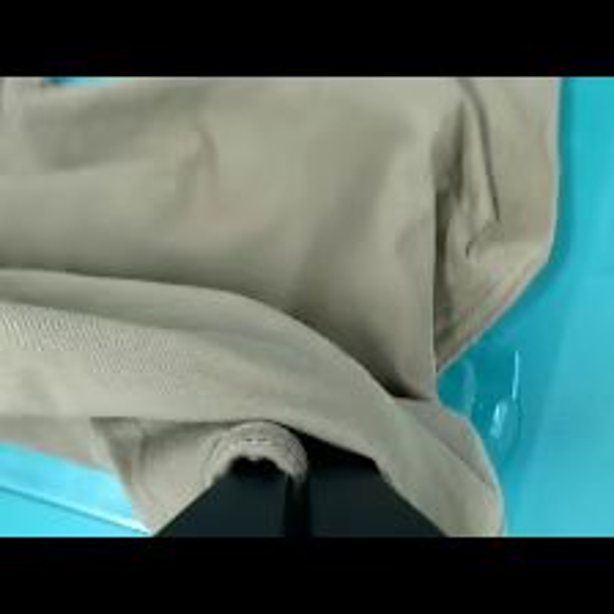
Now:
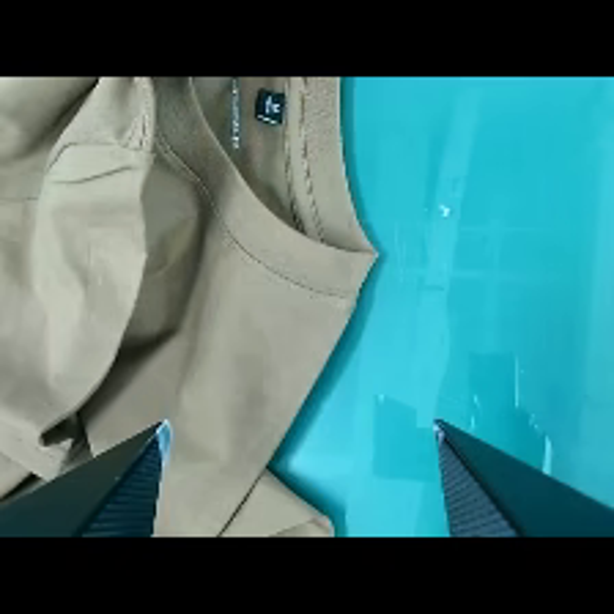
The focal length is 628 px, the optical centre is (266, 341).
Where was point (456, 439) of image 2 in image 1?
on the gripper
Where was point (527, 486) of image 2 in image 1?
on the gripper
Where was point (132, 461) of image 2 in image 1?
on the gripper
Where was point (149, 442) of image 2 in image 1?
on the gripper
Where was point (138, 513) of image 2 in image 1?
on the gripper
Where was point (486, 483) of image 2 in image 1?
on the gripper
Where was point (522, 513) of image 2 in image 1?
on the gripper
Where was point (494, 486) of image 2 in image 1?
on the gripper
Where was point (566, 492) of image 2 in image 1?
on the gripper
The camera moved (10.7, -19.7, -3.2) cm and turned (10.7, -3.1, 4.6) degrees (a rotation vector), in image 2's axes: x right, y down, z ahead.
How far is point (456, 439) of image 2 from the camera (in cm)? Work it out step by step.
Match in image 1: it moves with the camera, so can't triangulate
Depth: about 14.9 cm
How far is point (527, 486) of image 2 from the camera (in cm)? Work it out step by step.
Match in image 1: it moves with the camera, so can't triangulate
Depth: about 12.1 cm
